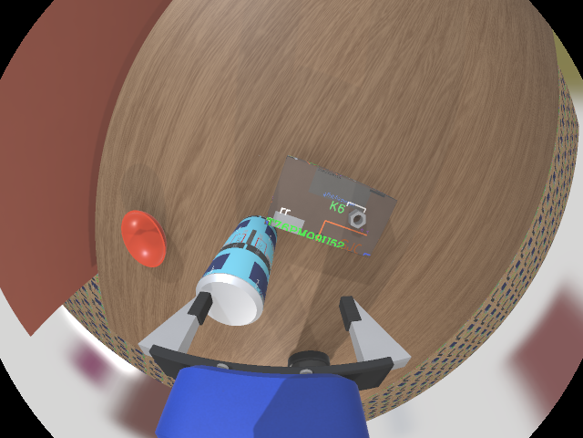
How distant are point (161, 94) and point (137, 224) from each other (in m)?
0.198

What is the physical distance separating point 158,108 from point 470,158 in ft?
1.512

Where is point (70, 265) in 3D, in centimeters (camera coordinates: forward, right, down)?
(34.6, -70.8, 15.0)

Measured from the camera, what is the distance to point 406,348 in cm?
35.2

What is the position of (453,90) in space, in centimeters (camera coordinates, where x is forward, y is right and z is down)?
(18.1, 23.4, -18.5)

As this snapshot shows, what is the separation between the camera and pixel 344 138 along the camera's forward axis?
0.216 meters

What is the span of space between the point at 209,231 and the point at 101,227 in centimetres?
25.4

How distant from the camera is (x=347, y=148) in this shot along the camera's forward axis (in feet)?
0.722

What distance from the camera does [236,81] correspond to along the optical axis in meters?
0.195

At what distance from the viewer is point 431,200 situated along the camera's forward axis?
237mm

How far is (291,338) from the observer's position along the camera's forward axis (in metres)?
0.329

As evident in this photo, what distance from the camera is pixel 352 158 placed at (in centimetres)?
22.4

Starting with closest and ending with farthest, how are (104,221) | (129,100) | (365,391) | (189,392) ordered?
(189,392) < (129,100) < (104,221) < (365,391)

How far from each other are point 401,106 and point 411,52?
0.296ft

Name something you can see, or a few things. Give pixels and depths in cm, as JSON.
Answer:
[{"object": "can", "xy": [240, 273], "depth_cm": 13.3}, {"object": "bowl", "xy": [144, 238], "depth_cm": 26.2}, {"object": "nut", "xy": [360, 221], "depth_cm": 19.8}, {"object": "box", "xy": [328, 207], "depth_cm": 19.8}]

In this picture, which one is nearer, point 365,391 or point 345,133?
point 345,133

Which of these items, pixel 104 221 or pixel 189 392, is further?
pixel 104 221

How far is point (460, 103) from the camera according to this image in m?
0.186
